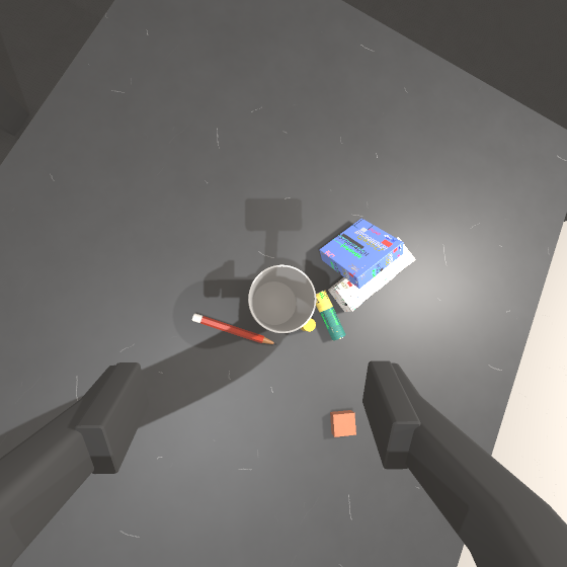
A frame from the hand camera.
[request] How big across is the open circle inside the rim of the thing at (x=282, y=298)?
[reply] Approx. 0.076 m.
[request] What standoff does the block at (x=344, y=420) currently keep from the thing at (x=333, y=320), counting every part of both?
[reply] Approx. 0.099 m.
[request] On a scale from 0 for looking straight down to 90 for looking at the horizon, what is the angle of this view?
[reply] Approx. 11°.
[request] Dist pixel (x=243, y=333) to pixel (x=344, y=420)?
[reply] Approx. 0.182 m.
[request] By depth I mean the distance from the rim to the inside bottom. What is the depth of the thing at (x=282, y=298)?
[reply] Approx. 0.079 m.
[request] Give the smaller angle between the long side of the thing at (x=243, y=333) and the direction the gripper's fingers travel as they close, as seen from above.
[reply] Approx. 18°.
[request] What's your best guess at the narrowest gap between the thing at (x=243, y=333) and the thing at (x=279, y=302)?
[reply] Approx. 0.015 m.
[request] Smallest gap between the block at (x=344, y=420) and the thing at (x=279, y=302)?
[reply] Approx. 0.136 m.
